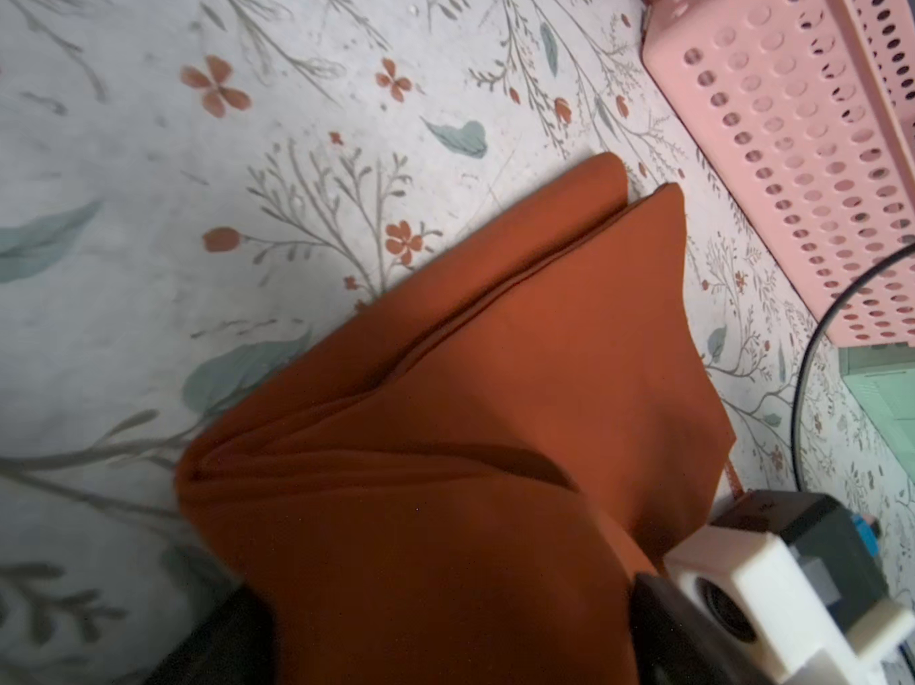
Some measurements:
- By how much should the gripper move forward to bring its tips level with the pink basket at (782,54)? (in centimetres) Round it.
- 19 cm.
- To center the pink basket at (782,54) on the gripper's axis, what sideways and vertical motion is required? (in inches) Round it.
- Right 6 in, up 4 in.
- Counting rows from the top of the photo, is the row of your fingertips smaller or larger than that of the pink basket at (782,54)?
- Larger.
